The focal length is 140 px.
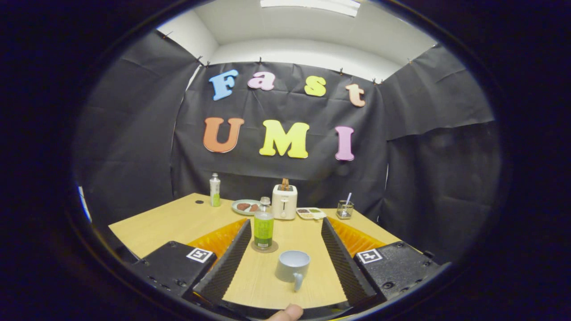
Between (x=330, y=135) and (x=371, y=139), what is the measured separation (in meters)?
0.39

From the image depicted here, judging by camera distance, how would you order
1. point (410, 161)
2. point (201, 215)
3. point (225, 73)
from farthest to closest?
point (225, 73)
point (410, 161)
point (201, 215)

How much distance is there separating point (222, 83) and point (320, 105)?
2.942ft

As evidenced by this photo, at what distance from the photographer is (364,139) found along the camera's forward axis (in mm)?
1066

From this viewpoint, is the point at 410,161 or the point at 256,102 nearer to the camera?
the point at 410,161

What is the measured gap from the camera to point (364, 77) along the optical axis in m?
1.09

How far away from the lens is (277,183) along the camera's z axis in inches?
39.00

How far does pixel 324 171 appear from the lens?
1.02 m

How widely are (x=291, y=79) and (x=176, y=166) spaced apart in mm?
1254

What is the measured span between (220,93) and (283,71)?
1.974 ft

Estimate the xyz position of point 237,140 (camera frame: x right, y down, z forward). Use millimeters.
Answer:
(-373, -192, 983)

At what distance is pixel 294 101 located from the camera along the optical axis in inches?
40.85

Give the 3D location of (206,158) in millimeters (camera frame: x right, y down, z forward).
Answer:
(-617, -42, 945)

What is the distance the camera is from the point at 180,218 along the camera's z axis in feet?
1.51

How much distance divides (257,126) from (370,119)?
95.9 centimetres

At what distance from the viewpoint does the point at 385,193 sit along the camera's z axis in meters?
1.00

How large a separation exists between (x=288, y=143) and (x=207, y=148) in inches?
24.24

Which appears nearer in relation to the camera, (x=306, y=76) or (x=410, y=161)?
(x=410, y=161)

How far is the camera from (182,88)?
0.80 metres

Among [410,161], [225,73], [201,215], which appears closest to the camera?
[201,215]

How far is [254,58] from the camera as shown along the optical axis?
1.02 meters

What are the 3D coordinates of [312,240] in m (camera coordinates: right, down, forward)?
(0.085, 0.335, 0.468)
